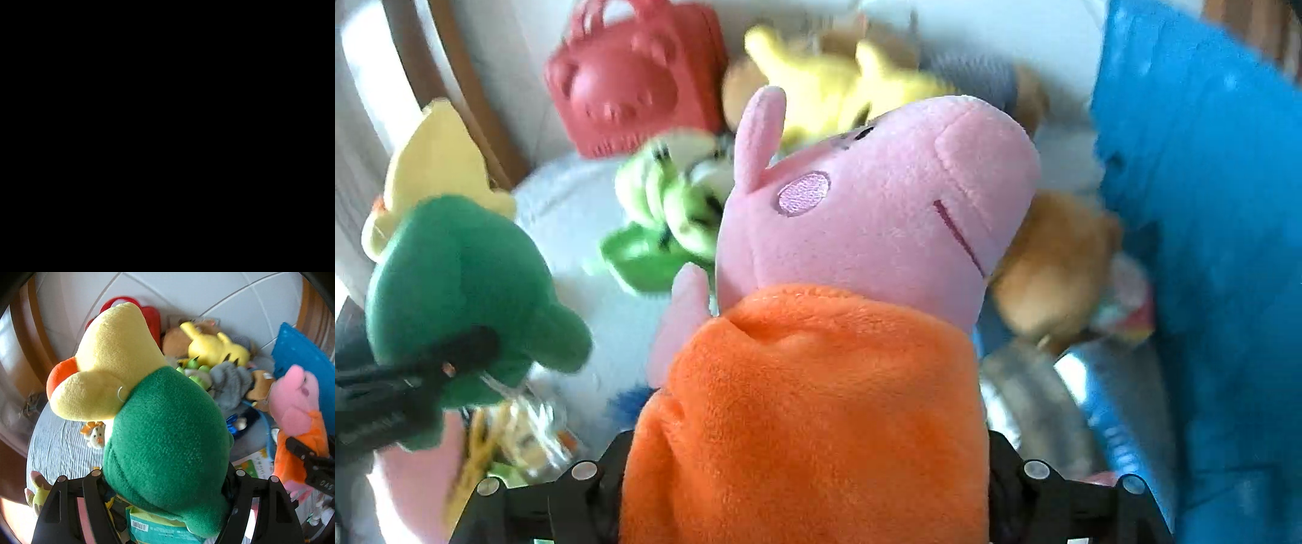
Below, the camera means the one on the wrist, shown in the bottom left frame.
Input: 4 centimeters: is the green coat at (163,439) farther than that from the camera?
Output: yes
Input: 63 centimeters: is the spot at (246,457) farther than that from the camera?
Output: no
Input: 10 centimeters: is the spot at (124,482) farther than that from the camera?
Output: no
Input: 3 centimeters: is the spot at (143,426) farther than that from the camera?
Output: yes
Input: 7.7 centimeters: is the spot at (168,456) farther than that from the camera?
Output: no
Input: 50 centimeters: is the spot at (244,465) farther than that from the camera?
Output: no
